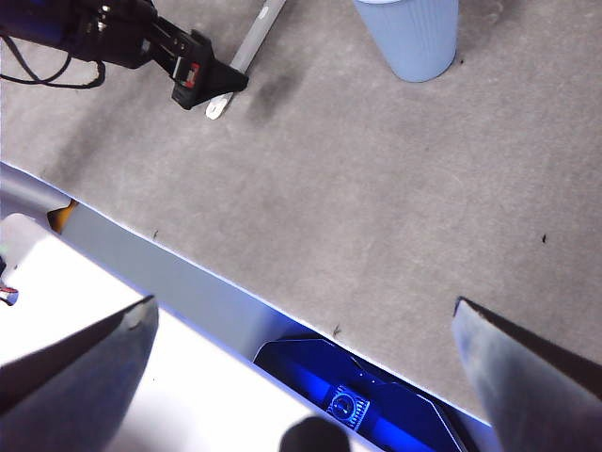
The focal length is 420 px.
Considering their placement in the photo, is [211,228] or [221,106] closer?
[211,228]

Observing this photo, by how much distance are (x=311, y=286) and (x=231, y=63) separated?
262mm

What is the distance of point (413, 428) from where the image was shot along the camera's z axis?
807mm

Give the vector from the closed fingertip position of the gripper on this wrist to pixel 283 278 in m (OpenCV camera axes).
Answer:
(-0.021, 0.020, 0.226)

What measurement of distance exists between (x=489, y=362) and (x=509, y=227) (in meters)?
0.217

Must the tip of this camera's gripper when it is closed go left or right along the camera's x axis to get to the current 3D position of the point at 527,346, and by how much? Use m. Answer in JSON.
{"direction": "right", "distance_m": 0.050}

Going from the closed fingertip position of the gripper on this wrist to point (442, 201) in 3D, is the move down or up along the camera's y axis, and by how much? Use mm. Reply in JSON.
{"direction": "up", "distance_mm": 44}

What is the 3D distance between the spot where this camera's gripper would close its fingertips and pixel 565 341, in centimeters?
21.7

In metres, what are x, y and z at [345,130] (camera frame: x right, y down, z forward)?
(0.034, -0.085, 0.382)

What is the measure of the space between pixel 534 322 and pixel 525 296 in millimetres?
18

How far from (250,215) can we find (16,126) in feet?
1.373

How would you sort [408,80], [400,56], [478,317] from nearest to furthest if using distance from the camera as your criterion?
[478,317] → [400,56] → [408,80]

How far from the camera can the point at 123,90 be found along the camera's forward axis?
0.521 m

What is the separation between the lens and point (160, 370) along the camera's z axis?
0.374m

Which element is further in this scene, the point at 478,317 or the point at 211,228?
the point at 211,228

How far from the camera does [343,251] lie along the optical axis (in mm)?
346

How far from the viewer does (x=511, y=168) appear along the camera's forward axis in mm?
316

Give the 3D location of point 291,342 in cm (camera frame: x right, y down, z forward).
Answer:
(-4.1, 28.0, 101.0)

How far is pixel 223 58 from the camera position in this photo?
0.472m

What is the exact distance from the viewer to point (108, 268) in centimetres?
45.1

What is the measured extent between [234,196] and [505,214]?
0.236 metres

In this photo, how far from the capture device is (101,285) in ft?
1.424

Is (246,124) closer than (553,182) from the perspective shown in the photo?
No

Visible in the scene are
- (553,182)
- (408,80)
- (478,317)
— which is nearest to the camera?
(478,317)

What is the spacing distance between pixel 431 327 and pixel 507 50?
0.231 m

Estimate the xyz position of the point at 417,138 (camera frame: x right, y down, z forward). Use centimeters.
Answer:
(9.0, -7.1, 35.3)

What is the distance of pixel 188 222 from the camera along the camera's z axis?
41.8 centimetres
